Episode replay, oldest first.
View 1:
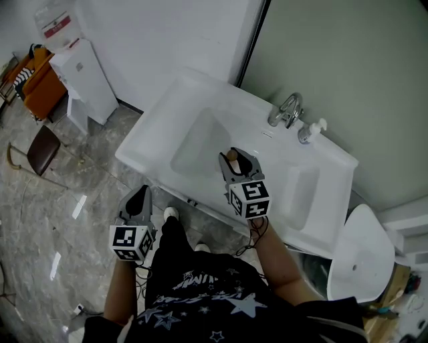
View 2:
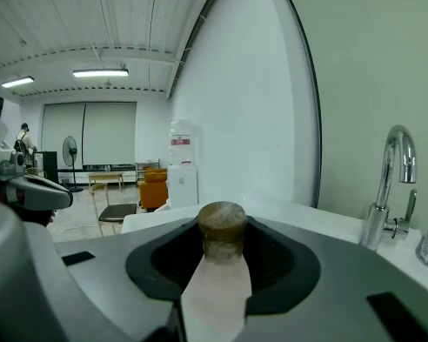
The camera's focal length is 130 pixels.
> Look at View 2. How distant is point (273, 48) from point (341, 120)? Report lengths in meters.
0.40
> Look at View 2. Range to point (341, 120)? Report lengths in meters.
0.33
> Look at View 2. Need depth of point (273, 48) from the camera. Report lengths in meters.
0.38
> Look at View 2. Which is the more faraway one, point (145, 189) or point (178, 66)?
point (178, 66)
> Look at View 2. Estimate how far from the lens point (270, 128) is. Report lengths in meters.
0.47
